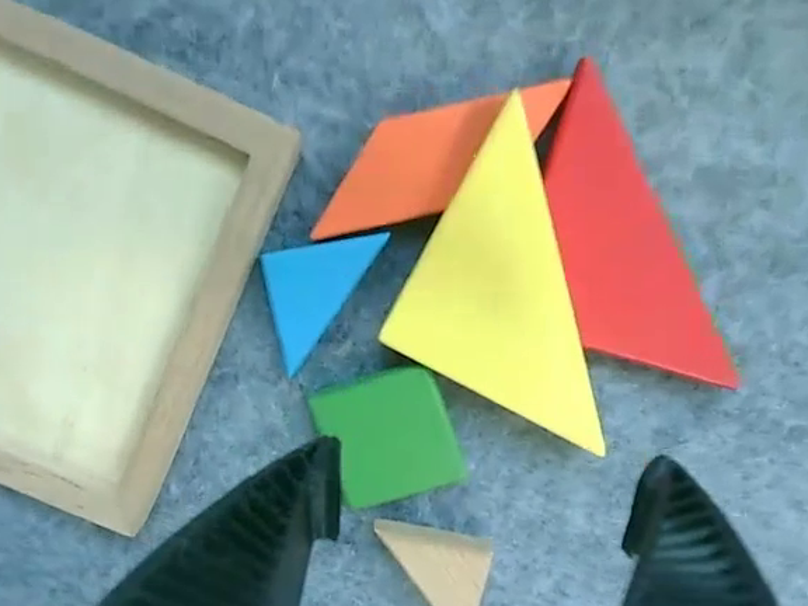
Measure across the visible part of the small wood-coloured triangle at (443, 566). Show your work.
Real size ≈ 2.3 cm
Endpoints: (416, 587), (480, 539)
Size in pixels = √((480 − 416)² + (587 − 539)²) = 80 px
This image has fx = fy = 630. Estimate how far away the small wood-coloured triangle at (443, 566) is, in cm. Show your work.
Depth = focal length × real size / size in pixels = 630 × 2.3 / 80 = 18.1 cm
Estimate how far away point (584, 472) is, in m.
0.182
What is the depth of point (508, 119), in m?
0.152
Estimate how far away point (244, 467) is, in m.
0.183
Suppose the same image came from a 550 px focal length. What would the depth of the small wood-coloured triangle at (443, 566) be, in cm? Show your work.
Depth = focal length × real size / size in pixels = 550 × 2.3 / 80 = 15.8 cm
